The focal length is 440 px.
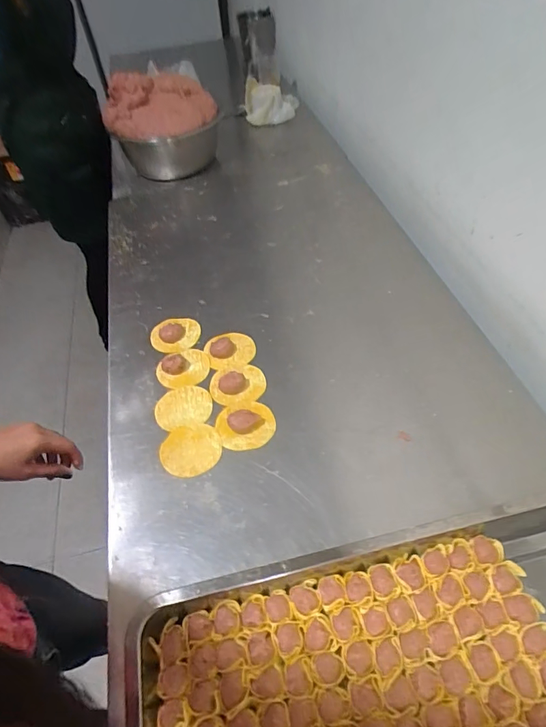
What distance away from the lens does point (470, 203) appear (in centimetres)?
71.3

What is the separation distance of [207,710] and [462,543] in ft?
1.000

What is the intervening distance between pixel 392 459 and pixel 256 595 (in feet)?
0.794

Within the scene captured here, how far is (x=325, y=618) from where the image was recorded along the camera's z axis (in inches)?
17.42

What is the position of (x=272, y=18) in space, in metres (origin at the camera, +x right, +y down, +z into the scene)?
(-0.001, -0.953, 1.201)

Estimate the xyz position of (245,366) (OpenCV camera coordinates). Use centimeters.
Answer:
(-4.4, 0.5, 69.1)

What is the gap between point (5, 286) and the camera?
1988 millimetres

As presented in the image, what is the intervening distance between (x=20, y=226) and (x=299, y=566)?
2.371 meters

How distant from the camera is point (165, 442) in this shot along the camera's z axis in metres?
0.617

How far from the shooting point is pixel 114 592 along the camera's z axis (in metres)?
0.497

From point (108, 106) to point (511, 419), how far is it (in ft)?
3.606

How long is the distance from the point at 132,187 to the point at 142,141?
0.115 metres

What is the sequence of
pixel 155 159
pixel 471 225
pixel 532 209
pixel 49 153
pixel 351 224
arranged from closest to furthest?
pixel 532 209 < pixel 471 225 < pixel 351 224 < pixel 155 159 < pixel 49 153

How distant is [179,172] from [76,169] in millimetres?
350

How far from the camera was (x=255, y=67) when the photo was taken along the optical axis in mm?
1525

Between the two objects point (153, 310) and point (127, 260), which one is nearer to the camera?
point (153, 310)

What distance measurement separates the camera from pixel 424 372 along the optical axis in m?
0.663

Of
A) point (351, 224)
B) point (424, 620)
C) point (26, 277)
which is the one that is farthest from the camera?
point (26, 277)

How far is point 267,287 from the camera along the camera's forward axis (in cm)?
81.4

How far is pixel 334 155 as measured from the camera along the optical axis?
1.075 metres

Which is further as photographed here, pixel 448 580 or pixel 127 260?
pixel 127 260

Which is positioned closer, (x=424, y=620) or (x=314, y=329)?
(x=424, y=620)

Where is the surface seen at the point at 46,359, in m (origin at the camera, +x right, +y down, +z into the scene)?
(-0.902, -0.015, 1.738)
